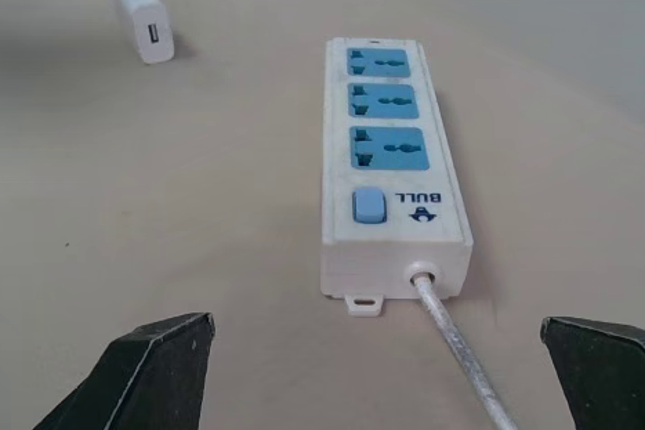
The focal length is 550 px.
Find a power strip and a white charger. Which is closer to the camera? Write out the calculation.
Power strip: at (392, 209), depth ≈ 20.8 cm
White charger: at (141, 11), depth ≈ 33.0 cm
Comparison: 20.8 < 33.0
Answer: power strip
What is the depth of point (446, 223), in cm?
20.4
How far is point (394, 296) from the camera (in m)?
0.216
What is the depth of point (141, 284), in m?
0.238
